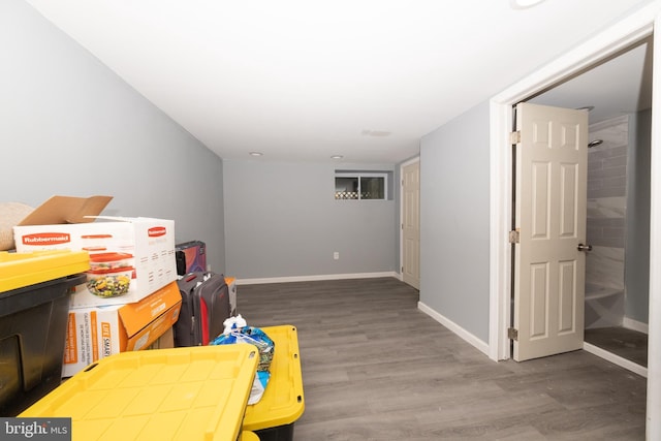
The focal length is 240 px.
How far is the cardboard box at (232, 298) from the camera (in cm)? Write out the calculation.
Opposite edges: (228, 276), (235, 314)
Physical span ≈ 38.8 cm
Span in pixels = √((235 − 228)² + (314 − 276)²) = 39 px
Distance = focal length × physical span ÷ span in pixels = 240 × 38.8 ÷ 39 = 238.8 cm
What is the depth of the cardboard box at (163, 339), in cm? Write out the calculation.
Opposite edges: (148, 349), (172, 327)
Physical span ≈ 16.3 cm
Span in pixels = √((172 − 148)² + (349 − 327)²) = 33 px
Distance = focal length × physical span ÷ span in pixels = 240 × 16.3 ÷ 33 = 118.5 cm
